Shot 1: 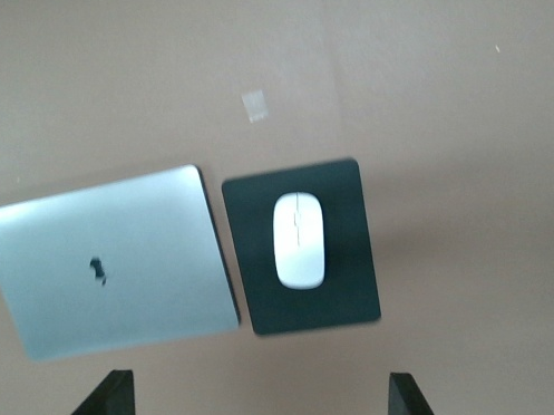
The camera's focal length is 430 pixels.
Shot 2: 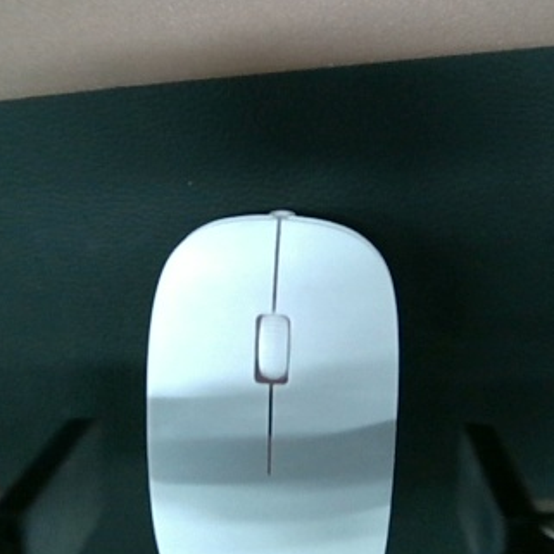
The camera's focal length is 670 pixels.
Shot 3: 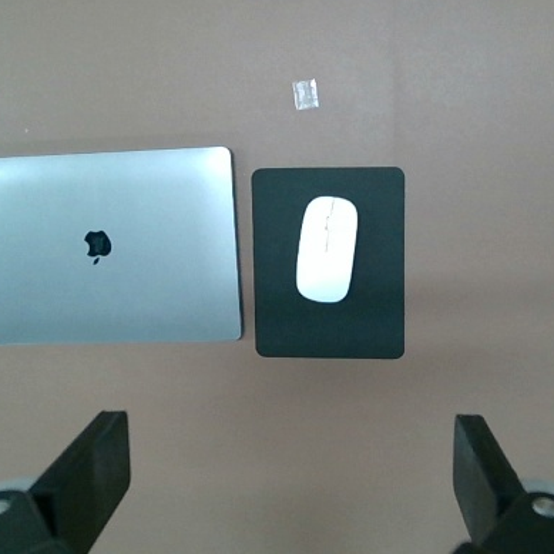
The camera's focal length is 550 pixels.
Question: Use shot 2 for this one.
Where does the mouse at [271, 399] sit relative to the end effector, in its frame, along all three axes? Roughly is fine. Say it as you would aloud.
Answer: two millimetres to the left, then fourteen millimetres up, then seven millimetres back

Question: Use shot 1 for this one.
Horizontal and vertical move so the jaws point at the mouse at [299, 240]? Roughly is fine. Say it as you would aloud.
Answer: twenty-one millimetres to the right, then seven millimetres up

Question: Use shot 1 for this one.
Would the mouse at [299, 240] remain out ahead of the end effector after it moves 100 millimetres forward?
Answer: yes

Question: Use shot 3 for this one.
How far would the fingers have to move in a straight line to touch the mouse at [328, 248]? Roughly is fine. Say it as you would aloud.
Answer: four hundred seventeen millimetres

